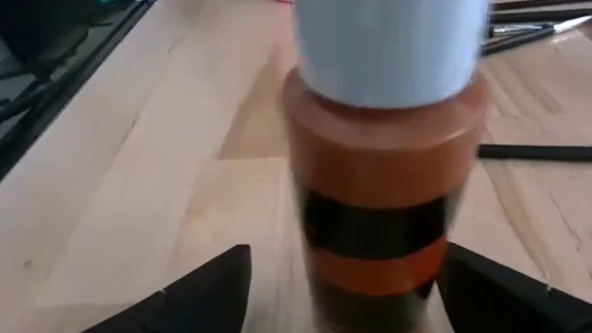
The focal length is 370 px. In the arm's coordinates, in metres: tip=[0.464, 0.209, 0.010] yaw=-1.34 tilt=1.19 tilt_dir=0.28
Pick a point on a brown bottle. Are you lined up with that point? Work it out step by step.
Brown bottle: pixel (394, 166)
Going straight down, the gripper lands at: (353, 283)
Offset right in the picture ≈ 0.008 m
Offset up in the picture ≈ -0.024 m, after correcting for the viewing angle (in raw pixels, the point is above the landing spot)
Picture right, in the arm's axes = (cos(yaw), sin(yaw)) = (cos(-1.34), sin(-1.34)) = (0.229, -0.973)
Picture up, in the arm's axes = (-sin(yaw), cos(yaw)) = (0.973, 0.229)
Move = offset right · picture right + offset up · picture up = 0.008 · (0.229, -0.973) + (-0.024) · (0.973, 0.229) = (-0.022, -0.013) m
New position = tip + move = (0.464, 0.209) + (-0.022, -0.013) = (0.442, 0.196) m
Length of the move = √((-0.022)² + (-0.013)²) = 0.026 m
Lined up (within 0.02 m)? 0.026 ≥ 0.02, so no
